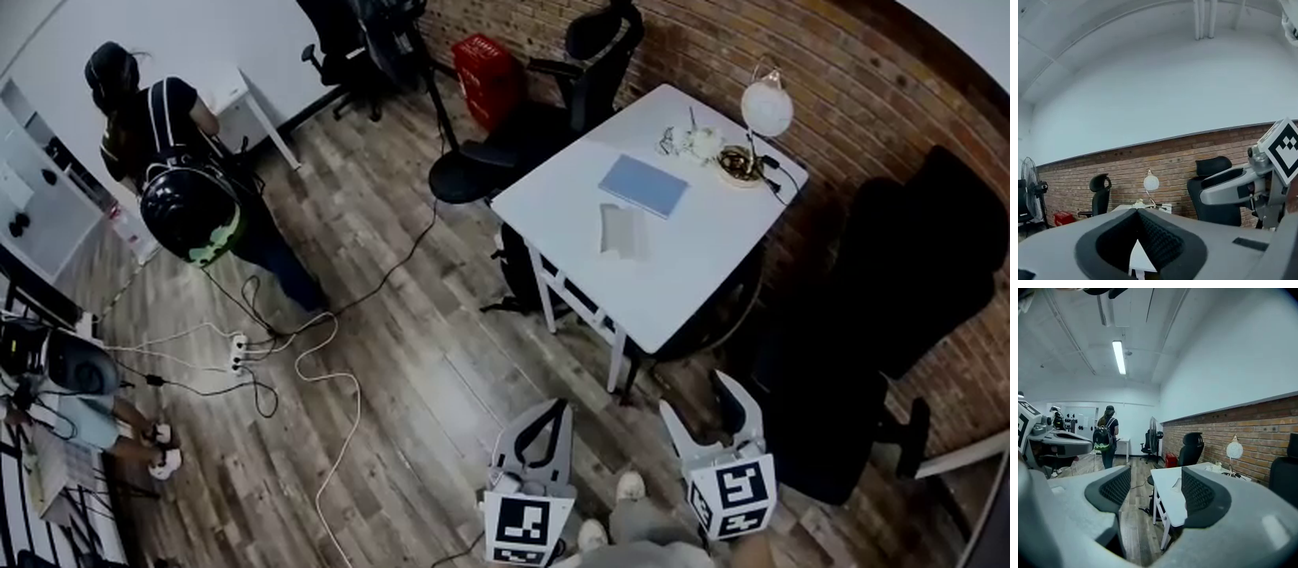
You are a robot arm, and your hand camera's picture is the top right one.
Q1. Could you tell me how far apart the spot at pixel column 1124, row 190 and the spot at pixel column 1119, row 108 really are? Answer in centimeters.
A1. 99.0 centimeters

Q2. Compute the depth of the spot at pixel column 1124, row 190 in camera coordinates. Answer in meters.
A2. 1.165 meters

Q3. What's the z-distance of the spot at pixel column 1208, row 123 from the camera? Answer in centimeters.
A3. 105.7 centimeters

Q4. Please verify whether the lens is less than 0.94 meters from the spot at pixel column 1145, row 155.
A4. No

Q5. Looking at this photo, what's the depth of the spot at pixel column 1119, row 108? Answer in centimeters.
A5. 121.7 centimeters

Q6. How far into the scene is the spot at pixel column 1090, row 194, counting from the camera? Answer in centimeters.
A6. 121.0 centimeters

